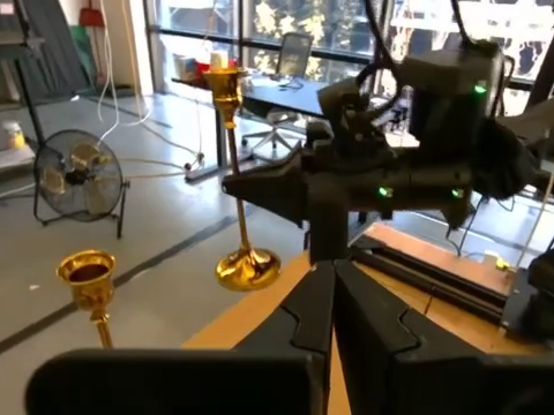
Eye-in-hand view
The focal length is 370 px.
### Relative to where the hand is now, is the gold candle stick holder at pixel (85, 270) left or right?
The gold candle stick holder at pixel (85, 270)? left.

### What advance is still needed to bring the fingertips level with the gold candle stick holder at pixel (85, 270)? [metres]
Roughly 0.119 metres ahead of the tips.

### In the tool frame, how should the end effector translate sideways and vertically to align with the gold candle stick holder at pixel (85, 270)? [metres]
Shift 0.148 metres to the left and 0.065 metres down.

